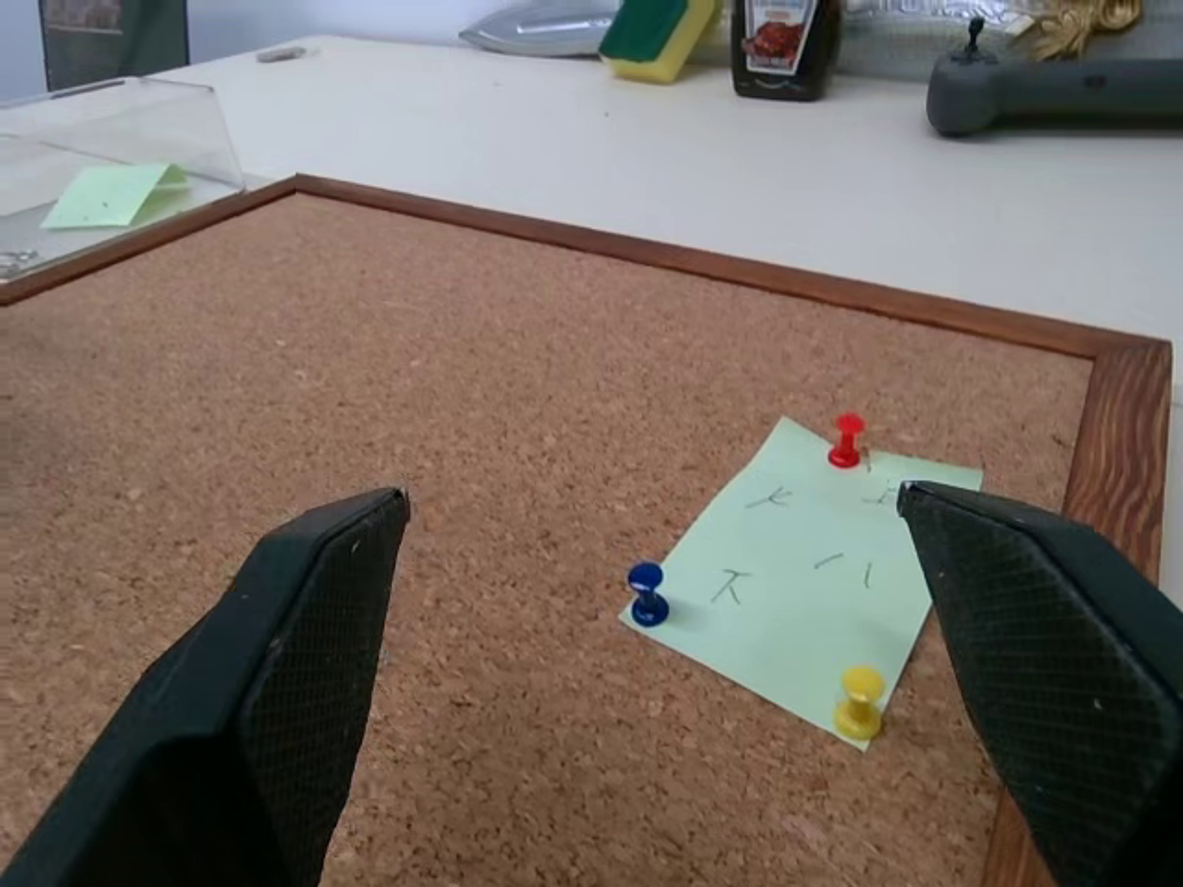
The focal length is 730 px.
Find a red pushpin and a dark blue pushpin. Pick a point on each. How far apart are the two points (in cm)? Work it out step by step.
Red pushpin: pixel (849, 438), depth ≈ 18.1 cm
Dark blue pushpin: pixel (644, 594), depth ≈ 14.5 cm
Offset in the image plane ≈ 6.3 cm
Depth offset = 18.1 - 14.5 = 3.6 cm
Straight-line distance = √(offset in the image plane² + depth offset²) = √(6.3² + 3.6²) = 7.3 cm
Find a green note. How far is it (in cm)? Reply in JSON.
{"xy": [795, 564], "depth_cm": 15.6}
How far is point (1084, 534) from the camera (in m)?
0.07
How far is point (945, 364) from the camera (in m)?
0.21
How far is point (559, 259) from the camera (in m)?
0.29
